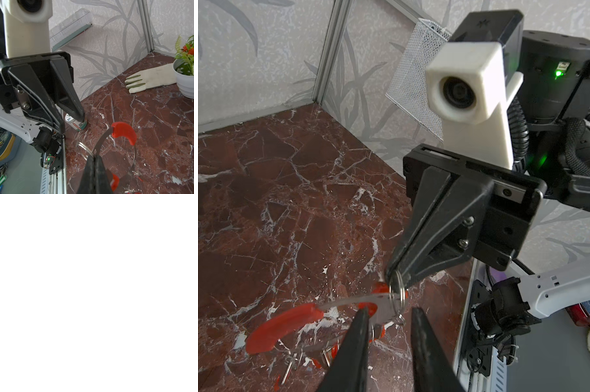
Q1. Measure the straight-line distance from the spot at (444,187) to the spot at (359,79). [inches] Number only.
A1. 27.0

Q2. The spot at (444,187) vs the spot at (279,246): is the first one farther from the camera? True or false?
A2. false

Q3. Could you estimate how far the spot at (199,67) is from the camera? [inches] Number only.
A3. 17.3

Q4. What is the depth value of the spot at (546,300)? [inches] Number only.
A4. 15.7

